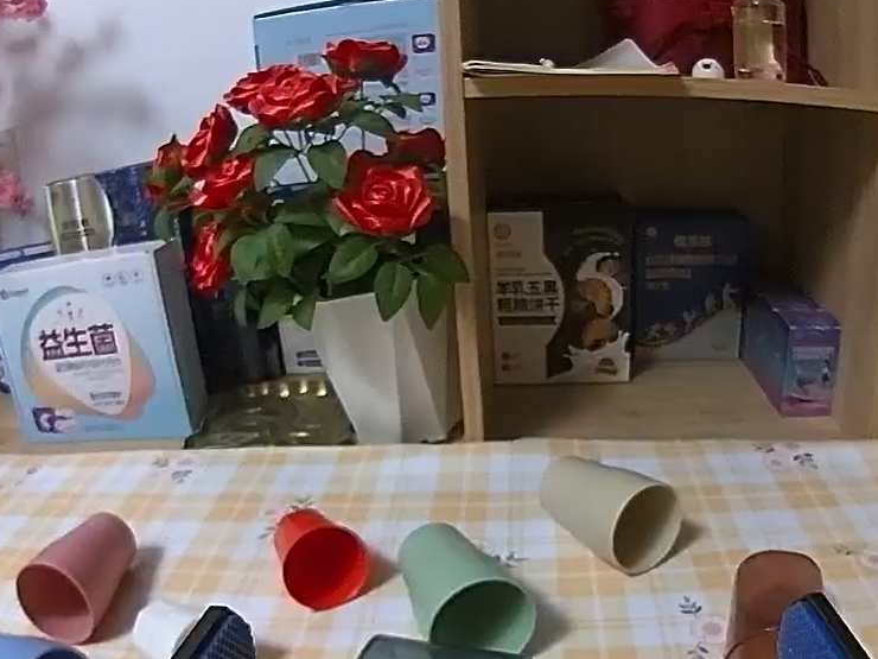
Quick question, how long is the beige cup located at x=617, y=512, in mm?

113

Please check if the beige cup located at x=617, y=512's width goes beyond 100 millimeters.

No.

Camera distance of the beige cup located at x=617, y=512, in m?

0.500

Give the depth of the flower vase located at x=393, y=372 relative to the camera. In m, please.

0.704

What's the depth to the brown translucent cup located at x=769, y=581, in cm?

41.8

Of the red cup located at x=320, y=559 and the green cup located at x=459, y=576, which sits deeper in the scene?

red cup

